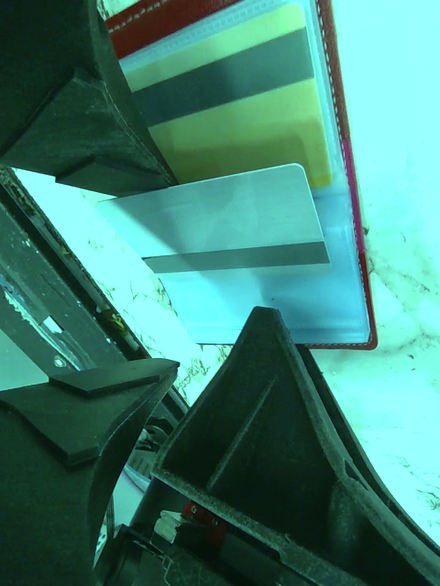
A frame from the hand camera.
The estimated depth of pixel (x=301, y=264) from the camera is 0.15 m.
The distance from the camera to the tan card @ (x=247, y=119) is 0.13 m.
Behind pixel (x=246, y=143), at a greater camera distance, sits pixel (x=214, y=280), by 0.04 m.
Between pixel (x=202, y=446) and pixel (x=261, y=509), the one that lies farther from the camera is pixel (x=202, y=446).
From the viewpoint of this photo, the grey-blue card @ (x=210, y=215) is 0.13 m away.
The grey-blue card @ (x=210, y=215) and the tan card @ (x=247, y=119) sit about 0.04 m from each other.
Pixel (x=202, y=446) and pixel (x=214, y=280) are 0.07 m apart.
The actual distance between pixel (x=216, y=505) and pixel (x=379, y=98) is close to 0.13 m.
